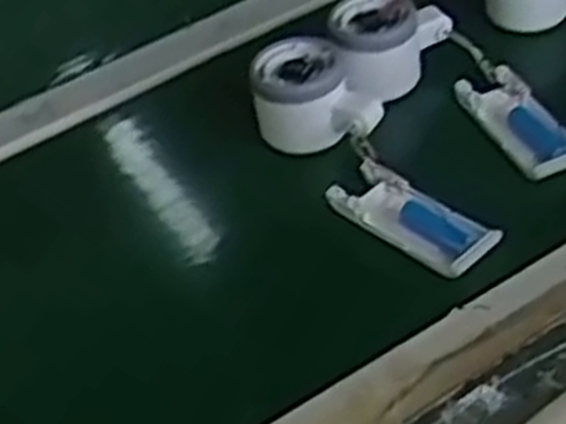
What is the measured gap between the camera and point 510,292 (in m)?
0.59

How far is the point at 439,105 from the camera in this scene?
0.72 m

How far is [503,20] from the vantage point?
2.521 feet

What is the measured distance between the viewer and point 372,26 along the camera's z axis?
0.71m

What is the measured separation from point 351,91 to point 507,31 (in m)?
0.15

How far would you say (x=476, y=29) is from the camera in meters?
0.75

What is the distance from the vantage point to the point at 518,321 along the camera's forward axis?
1.856ft

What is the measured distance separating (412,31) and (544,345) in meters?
0.25

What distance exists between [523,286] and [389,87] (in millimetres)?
187

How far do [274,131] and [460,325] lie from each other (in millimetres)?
194

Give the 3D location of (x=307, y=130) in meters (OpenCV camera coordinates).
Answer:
(0.015, -0.051, 0.685)

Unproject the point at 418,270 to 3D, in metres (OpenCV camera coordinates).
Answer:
(0.077, 0.033, 0.611)

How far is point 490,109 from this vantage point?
70.2 cm

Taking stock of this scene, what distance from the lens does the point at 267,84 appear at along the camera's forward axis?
26.63 inches

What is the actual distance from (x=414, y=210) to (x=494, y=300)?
78mm

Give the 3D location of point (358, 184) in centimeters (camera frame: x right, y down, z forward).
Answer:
(4.5, -1.6, 64.8)

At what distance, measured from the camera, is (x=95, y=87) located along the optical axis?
773 mm

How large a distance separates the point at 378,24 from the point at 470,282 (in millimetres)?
197
